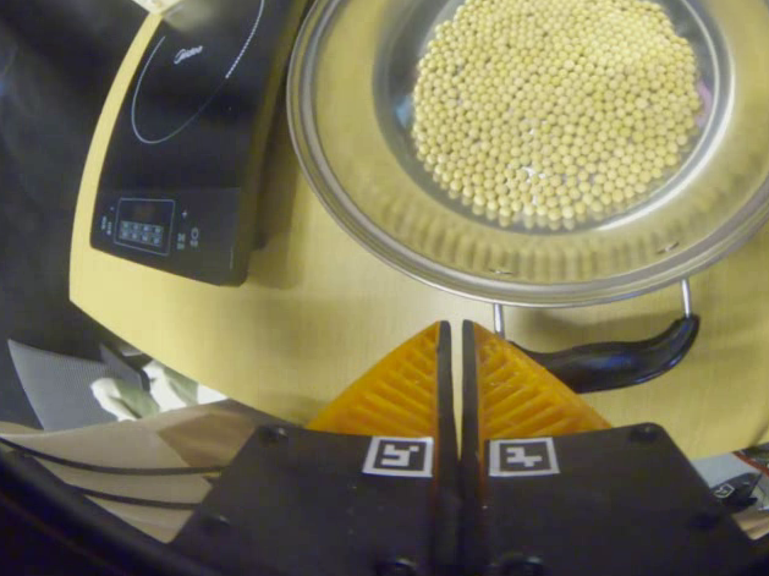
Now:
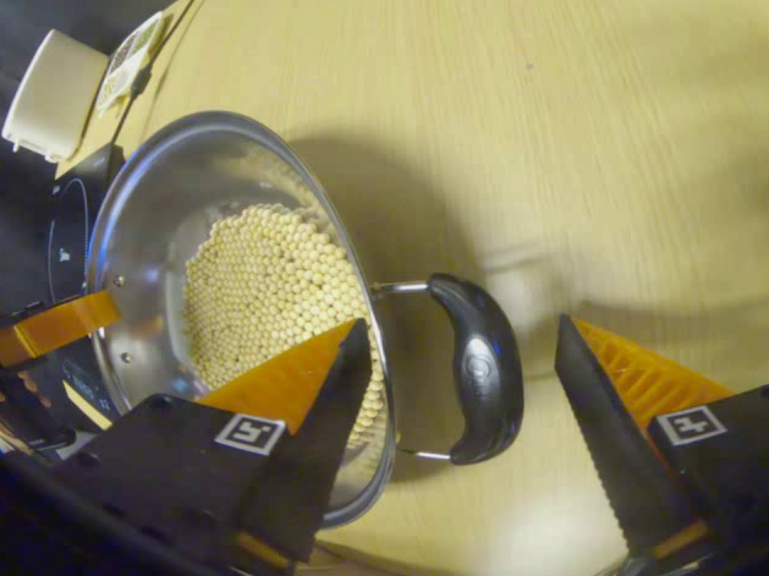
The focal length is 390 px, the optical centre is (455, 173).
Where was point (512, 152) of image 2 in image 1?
out of view
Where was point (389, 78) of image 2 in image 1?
out of view
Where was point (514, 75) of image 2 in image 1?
out of view
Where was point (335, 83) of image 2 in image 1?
out of view
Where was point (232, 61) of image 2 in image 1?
out of view
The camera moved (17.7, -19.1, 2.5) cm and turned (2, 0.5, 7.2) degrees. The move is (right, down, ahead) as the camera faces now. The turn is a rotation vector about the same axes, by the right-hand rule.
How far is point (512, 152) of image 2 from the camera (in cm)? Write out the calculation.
Match in image 1: out of view, so can't triangulate
Depth ≈ 19.9 cm
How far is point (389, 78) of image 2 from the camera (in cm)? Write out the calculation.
Match in image 1: out of view, so can't triangulate
Depth ≈ 24.0 cm
